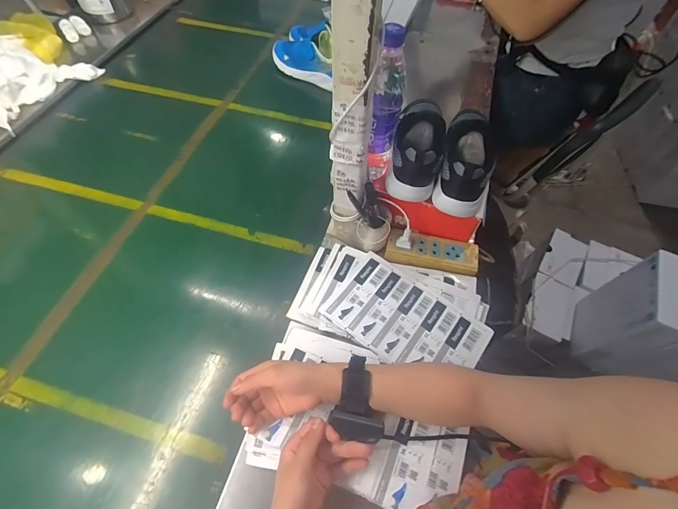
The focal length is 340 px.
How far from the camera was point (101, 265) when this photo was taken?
0.641 meters

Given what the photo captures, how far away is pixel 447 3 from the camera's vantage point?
3.783ft

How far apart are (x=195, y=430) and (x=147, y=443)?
63 millimetres

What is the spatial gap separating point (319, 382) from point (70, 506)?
14.57 inches

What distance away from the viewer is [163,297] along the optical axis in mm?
611

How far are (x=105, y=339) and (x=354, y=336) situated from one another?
1.342ft

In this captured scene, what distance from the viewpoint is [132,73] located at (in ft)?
3.890

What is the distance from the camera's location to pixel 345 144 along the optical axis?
448mm

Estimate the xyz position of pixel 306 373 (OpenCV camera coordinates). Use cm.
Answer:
(-4.1, 14.9, 43.3)

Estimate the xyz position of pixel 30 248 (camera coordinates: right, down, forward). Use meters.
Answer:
(-0.768, -0.014, 0.854)

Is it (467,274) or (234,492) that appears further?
(467,274)

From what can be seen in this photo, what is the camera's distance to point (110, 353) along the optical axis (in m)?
0.554

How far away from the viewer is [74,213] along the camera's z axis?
973 millimetres

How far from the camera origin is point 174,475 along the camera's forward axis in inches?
18.17

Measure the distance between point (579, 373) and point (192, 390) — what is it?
983mm

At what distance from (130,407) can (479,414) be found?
1.598 feet

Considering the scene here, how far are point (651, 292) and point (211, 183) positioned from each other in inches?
37.93

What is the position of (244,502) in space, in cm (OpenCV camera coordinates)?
(-11.7, 30.7, 42.5)

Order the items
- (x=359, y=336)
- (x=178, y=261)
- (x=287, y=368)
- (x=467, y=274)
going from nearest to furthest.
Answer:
(x=287, y=368) < (x=359, y=336) < (x=467, y=274) < (x=178, y=261)

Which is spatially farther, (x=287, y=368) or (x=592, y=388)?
(x=287, y=368)

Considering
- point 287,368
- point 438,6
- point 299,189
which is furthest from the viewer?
point 438,6

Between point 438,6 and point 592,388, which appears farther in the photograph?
point 438,6

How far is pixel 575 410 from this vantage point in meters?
0.293
